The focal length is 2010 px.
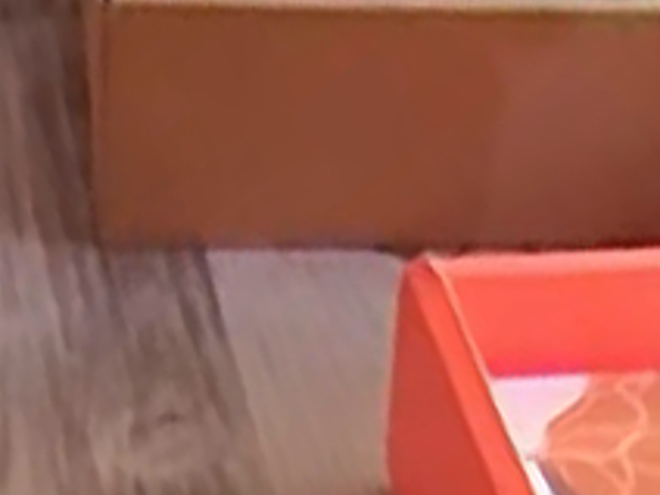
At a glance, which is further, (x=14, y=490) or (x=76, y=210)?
(x=76, y=210)

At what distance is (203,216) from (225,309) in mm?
33

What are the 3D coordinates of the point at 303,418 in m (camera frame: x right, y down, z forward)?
(-0.007, 0.046, 0.551)

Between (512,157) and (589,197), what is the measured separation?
0.03 metres

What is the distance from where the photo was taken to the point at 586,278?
503mm

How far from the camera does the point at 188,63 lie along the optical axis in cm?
56.7

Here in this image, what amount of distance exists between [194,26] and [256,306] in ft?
0.29

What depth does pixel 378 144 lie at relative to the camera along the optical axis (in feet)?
1.95

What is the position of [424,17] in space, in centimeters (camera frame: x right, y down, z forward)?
(2.7, -6.5, 57.1)

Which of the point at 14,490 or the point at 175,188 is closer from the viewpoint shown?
the point at 14,490

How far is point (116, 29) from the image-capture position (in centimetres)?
56.2

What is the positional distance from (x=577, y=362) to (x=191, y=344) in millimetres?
119

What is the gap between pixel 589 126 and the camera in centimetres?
60.2

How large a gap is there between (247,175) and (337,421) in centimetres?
8.5

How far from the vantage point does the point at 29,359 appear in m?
0.56

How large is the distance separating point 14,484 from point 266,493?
6.5cm

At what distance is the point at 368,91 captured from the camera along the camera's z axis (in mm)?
581

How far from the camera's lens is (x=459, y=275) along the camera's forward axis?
0.49 meters

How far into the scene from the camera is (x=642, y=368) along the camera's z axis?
1.667ft

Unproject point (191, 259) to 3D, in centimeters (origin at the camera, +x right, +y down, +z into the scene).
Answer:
(-4.2, 0.4, 60.5)

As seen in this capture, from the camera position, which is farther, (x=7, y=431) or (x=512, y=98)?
(x=512, y=98)
